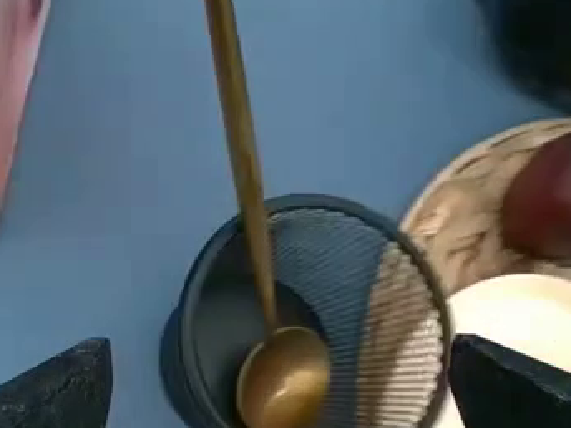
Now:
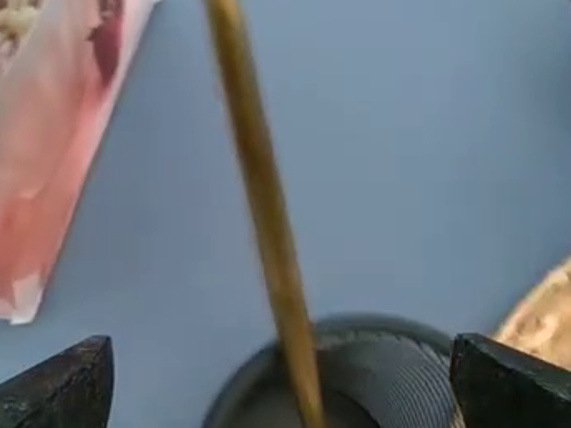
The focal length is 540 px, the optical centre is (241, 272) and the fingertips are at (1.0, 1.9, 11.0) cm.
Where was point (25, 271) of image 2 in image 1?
out of view
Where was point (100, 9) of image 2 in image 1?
out of view
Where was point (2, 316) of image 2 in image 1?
out of view
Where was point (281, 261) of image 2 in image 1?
[243, 143]
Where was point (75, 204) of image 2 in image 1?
[18, 128]
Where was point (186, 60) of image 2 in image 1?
out of view
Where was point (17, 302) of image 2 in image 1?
out of view
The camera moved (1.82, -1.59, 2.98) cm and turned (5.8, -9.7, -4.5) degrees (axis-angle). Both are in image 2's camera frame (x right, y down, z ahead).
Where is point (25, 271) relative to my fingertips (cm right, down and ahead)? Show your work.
In image 1: out of view, so can't triangulate
Depth by eye ≈ 20.3 cm
Right of the camera = (x − centre x) × depth / focal length = (25 − 241) × 20.3 / 540 = -8.1 cm
Down from the camera = (y − centre y) × depth / focal length = (271 − 272) × 20.3 / 540 = 0.0 cm
Offset = (right, down, depth) − fingertips = (-8.1, 0.0, 20.3) − (1.0, 1.9, 11.0) = (-9.1, -1.9, 9.3) cm
Between the fingers? no
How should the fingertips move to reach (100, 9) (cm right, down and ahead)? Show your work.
In image 1: out of view, so can't triangulate
Depth by eye ≈ 21.9 cm
Right of the camera ≈ -5.8 cm
Down from the camera ≈ -10.8 cm
Offset = (right, down, depth) − fingertips = (-5.8, -10.8, 21.9) − (1.0, 1.9, 11.0) = (-6.8, -12.7, 10.9) cm
Between the fingers? no
